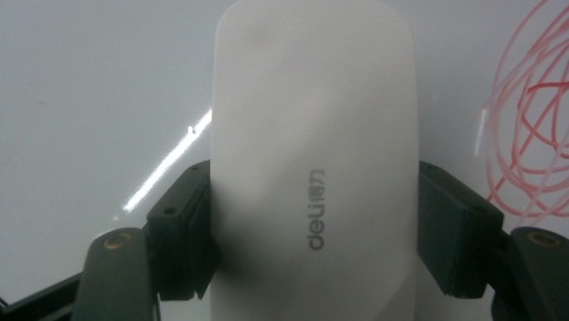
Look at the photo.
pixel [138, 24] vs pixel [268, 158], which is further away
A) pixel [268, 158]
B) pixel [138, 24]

B

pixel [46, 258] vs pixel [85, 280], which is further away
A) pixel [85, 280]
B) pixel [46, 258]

B

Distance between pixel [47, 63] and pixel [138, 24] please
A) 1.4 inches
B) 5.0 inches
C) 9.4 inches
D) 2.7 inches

A

